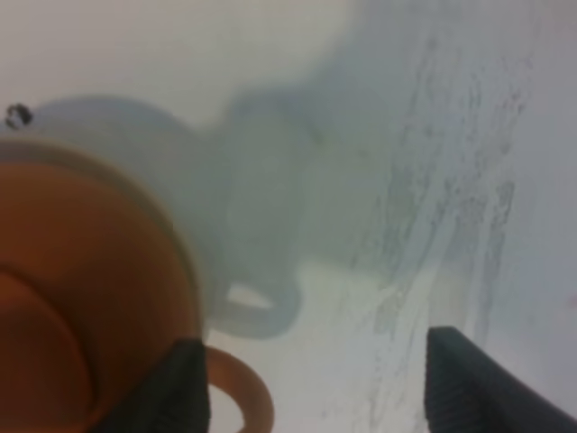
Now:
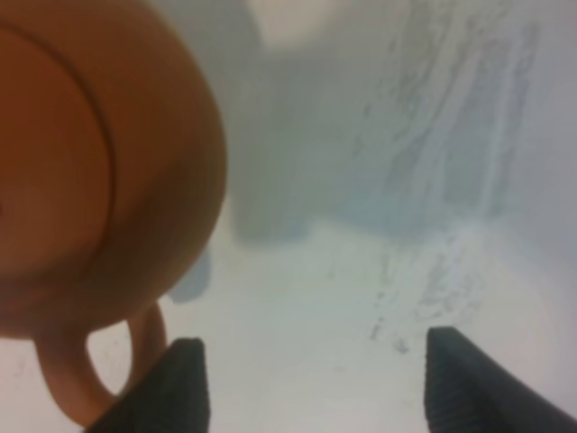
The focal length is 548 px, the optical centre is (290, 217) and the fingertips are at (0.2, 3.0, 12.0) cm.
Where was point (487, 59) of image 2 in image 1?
[465, 215]
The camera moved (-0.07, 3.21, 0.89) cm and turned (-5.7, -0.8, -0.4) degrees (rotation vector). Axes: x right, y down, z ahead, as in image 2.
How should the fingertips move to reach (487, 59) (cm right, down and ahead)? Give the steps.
Same point in image 1: (465, 215)
Lens distortion: small
With the camera's turn undone = (465, 215) rotated by (5.7, 0.8, 0.4) degrees = (475, 161)
Shift in y = 161 - 59 = 102 px
Pixels from centre = 161 - 217 = -56 px
Depth = (focal length * move down - pixels from centre * move ahead) / shift = (548 * 3.21 - (-56) * 0.89) / 102 = (1759.08 - (-49.84)) / 102 = 1808.92 / 102 = 17.7 cm
Right of the camera = (x - centre x) * depth / focal length = (487 - 290) * 17.7 / 548 = 6.4 cm
Down from the camera = (y - centre y) * depth / focal length = (59 - 217) * 17.7 / 548 = -5.1 cm
Offset = (right, down, depth) - fingertips = (6.4, -5.1, 17.7) - (0.2, 3.0, 12.0) = (6.2, -8.1, 5.7) cm
Between the fingers? no
